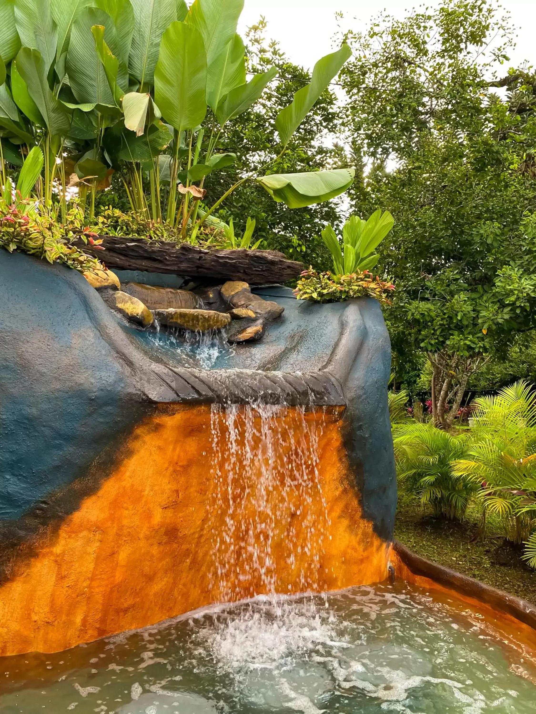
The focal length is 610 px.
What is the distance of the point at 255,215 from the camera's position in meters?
9.04

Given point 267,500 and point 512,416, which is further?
point 512,416

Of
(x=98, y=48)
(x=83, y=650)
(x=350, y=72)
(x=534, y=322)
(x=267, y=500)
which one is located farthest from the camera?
(x=350, y=72)

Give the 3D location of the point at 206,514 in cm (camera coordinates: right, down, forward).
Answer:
(-44, 114, 438)

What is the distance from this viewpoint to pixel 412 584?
211 inches

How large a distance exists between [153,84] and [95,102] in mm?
902

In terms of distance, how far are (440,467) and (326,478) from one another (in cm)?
221

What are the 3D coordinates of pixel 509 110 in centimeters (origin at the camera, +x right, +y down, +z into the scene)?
(390, -399, 978)

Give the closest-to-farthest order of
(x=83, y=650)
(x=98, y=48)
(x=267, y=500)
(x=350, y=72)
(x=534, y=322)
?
(x=83, y=650) < (x=267, y=500) < (x=98, y=48) < (x=534, y=322) < (x=350, y=72)

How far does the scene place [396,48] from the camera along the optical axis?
909 cm

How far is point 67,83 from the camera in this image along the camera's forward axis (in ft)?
21.2

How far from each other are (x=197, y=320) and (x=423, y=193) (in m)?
4.36

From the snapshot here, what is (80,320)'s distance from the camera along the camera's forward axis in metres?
3.95

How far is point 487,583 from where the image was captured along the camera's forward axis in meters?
5.30

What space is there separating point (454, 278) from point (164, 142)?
3.95 metres

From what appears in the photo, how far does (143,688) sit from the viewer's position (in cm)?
351

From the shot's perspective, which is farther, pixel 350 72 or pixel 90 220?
pixel 350 72

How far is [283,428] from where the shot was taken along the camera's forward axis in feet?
15.0

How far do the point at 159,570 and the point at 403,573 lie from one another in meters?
2.41

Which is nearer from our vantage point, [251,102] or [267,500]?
[267,500]

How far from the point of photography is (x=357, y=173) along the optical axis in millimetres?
12898

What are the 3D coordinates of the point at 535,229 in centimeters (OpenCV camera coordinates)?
(293, -140, 664)

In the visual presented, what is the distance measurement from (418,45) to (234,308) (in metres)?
5.61
